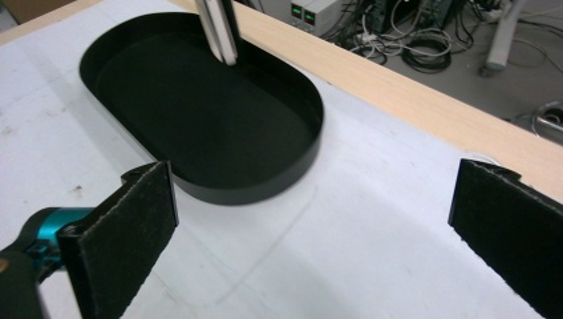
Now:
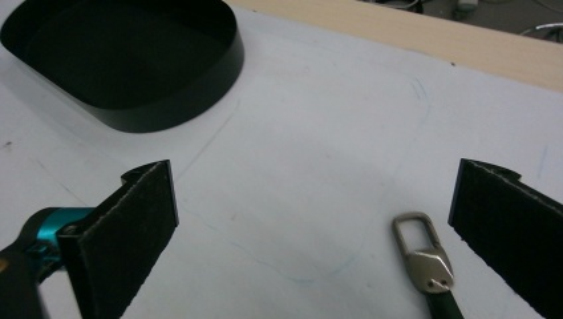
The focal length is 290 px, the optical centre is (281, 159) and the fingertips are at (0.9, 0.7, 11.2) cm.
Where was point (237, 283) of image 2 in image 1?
out of view
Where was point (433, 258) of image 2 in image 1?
out of view
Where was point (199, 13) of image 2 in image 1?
[276, 77]
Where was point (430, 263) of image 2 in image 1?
out of view
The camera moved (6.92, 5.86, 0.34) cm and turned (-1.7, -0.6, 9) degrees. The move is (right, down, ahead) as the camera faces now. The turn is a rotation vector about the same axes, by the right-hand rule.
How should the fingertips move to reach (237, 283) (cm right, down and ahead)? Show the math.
In image 1: out of view, so can't triangulate
Depth by eye ≈ 16.1 cm
Right of the camera = (x − centre x) × depth ÷ focal length = (237 − 281) × 16.1 ÷ 290 = -2.4 cm
Down from the camera = (y − centre y) × depth ÷ focal length = (283 − 159) × 16.1 ÷ 290 = 6.9 cm
From the fingertips = (right, down, depth) − fingertips = (-2.4, 6.9, 16.1) − (0.9, 0.7, 11.2) = (-3.3, 6.2, 4.9) cm
Between the fingers? no
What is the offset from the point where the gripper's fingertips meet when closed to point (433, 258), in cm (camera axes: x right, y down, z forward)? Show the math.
In image 1: out of view, so can't triangulate
Depth by eye ≈ 14.7 cm
Right of the camera = (x − centre x) × depth ÷ focal length = (433 − 281) × 14.7 ÷ 290 = 7.7 cm
Down from the camera = (y − centre y) × depth ÷ focal length = (258 − 159) × 14.7 ÷ 290 = 5.0 cm
From the fingertips = (right, down, depth) − fingertips = (7.7, 5.0, 14.7) − (0.9, 0.7, 11.2) = (6.8, 4.3, 3.5) cm
Between the fingers? no
